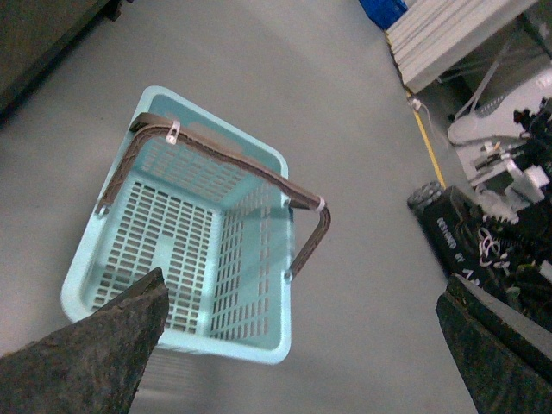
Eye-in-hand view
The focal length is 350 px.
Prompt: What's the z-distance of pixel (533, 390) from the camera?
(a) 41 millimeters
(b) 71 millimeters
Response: (b) 71 millimeters

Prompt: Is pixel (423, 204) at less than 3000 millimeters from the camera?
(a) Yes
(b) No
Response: (a) Yes

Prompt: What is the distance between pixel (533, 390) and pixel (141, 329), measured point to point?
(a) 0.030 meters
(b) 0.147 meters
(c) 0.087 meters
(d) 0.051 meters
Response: (c) 0.087 meters

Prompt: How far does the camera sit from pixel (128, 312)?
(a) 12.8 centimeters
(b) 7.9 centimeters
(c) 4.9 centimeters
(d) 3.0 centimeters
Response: (b) 7.9 centimeters

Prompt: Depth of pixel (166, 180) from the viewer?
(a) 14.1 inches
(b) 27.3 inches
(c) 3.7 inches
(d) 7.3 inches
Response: (b) 27.3 inches

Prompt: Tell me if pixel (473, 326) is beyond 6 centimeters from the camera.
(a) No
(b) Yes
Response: (b) Yes

